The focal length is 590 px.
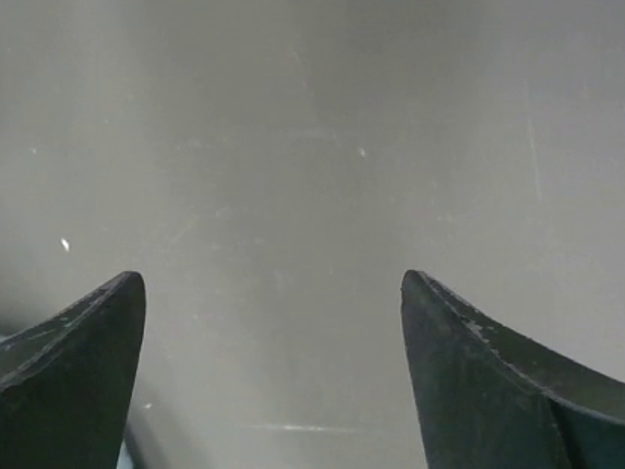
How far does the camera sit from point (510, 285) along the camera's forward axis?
0.240 m

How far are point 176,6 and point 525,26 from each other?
130 millimetres

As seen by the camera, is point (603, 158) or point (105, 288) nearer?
point (105, 288)

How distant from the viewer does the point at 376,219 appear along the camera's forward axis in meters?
0.244

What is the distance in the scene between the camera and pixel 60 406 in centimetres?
9.0

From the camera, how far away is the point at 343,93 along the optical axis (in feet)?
0.731

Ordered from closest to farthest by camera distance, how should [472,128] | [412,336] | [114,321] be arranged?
1. [114,321]
2. [412,336]
3. [472,128]

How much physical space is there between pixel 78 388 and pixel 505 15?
17.4 centimetres

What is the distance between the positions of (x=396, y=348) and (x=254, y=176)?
0.101 m

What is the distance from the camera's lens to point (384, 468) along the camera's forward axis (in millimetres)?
306

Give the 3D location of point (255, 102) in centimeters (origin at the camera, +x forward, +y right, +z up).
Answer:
(23.5, -2.3, 5.3)

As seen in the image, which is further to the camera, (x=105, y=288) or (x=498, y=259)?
(x=498, y=259)

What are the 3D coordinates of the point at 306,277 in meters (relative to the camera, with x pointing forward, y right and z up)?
(0.267, -0.003, -0.019)

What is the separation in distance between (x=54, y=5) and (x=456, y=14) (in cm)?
16.6

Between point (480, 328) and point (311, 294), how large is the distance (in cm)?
16.7

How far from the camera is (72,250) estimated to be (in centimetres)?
30.1

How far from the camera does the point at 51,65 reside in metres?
0.253

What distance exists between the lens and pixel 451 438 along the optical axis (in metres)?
0.109

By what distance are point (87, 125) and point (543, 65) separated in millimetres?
192

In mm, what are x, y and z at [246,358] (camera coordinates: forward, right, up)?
(300, -34, -63)

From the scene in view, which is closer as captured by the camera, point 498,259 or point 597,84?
point 597,84

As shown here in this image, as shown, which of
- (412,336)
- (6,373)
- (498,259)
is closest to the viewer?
(6,373)

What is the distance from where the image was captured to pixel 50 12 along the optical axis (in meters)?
0.242
